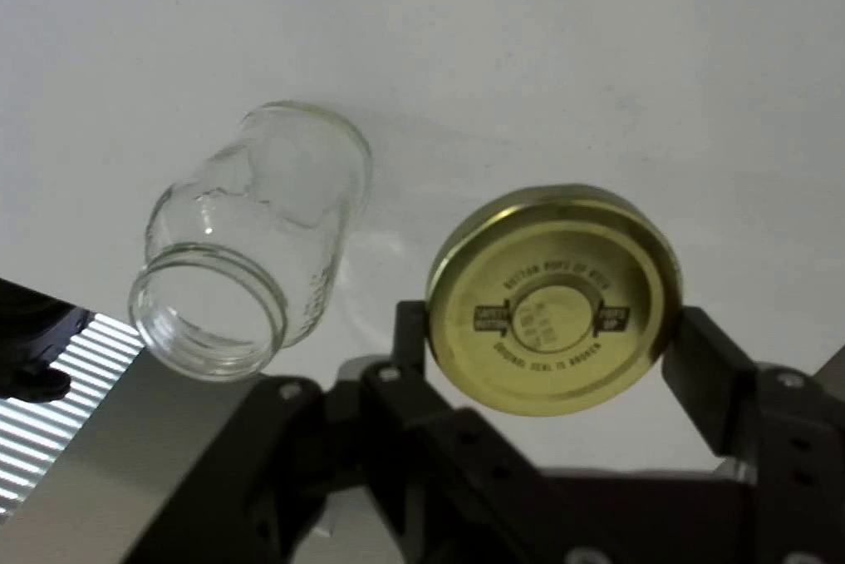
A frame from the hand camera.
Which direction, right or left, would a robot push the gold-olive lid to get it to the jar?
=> left
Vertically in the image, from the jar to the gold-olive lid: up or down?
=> down
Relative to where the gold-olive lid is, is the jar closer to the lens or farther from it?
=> farther
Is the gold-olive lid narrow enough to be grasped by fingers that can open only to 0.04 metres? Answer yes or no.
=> no
